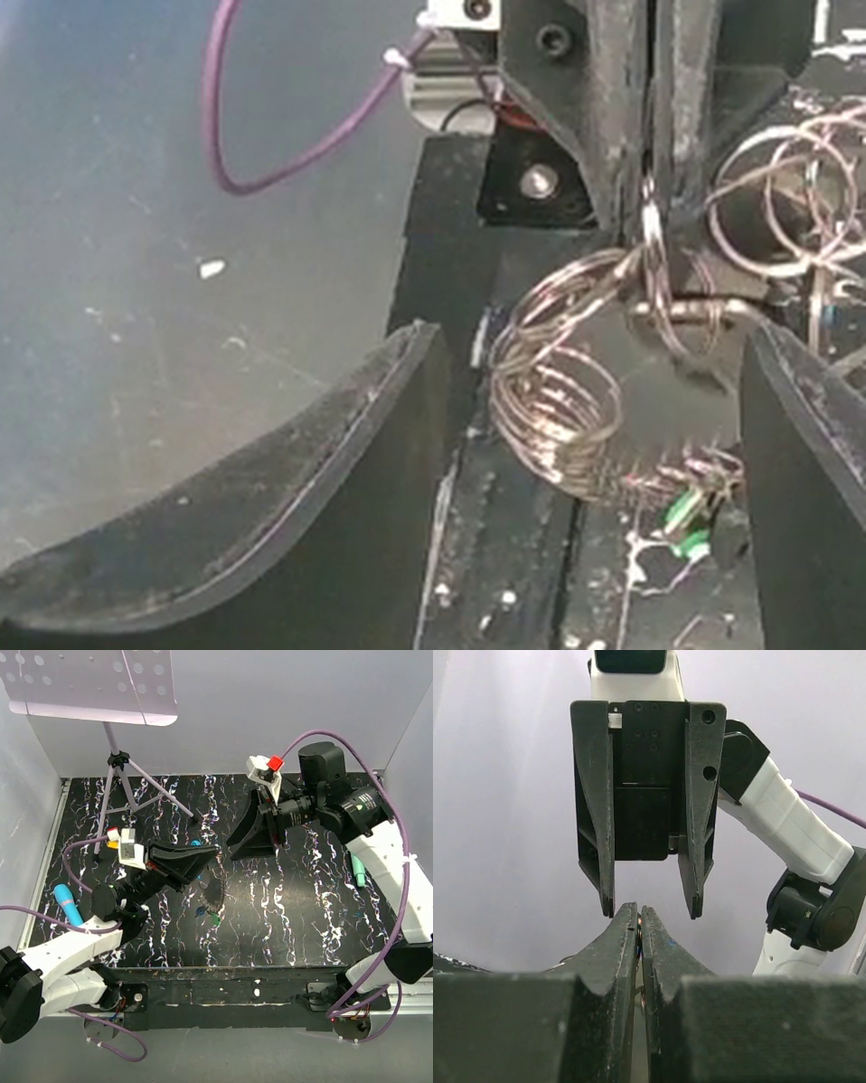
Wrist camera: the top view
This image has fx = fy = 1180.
Can you see whether the point at (x=588, y=531) or the point at (x=862, y=465) is farther from the camera? Answer: The point at (x=588, y=531)
Where along the depth axis is the point at (x=561, y=70), counting from the camera? In cm, please. Answer: 21.0 centimetres
please estimate depth for the point at (x=156, y=520)
In cm, please. Answer: 9.1 centimetres
